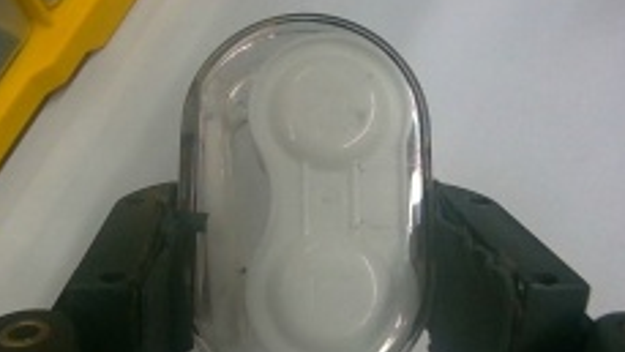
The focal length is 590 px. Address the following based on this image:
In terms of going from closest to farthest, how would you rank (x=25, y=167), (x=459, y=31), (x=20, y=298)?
1. (x=20, y=298)
2. (x=25, y=167)
3. (x=459, y=31)

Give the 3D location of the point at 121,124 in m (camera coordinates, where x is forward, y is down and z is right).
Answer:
(0.241, -0.022, -0.080)

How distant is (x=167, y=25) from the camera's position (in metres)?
0.259

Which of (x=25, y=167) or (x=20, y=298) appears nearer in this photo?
(x=20, y=298)

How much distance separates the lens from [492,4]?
0.865 feet

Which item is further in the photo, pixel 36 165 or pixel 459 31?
pixel 459 31

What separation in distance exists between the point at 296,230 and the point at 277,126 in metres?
0.015

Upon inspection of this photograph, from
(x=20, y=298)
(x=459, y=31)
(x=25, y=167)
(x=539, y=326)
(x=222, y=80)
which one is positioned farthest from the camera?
(x=459, y=31)

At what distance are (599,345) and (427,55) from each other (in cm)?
20.0

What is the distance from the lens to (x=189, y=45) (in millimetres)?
255

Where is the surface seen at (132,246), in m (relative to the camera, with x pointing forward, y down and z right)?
(0.076, 0.009, -0.024)

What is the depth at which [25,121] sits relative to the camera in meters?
0.229

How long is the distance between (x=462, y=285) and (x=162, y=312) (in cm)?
4.1

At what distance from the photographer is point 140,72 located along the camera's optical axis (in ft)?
0.821

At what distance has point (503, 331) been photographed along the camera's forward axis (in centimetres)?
7.1

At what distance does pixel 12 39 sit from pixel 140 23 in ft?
0.191

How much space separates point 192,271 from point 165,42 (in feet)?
0.621

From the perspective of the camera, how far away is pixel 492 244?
7.8cm

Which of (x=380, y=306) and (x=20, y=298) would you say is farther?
(x=20, y=298)

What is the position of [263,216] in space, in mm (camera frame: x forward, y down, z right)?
(84, 6, -7)

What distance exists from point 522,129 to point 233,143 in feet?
0.594

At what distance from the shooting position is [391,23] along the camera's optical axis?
260 millimetres

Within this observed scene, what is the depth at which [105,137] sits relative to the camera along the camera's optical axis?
0.782ft
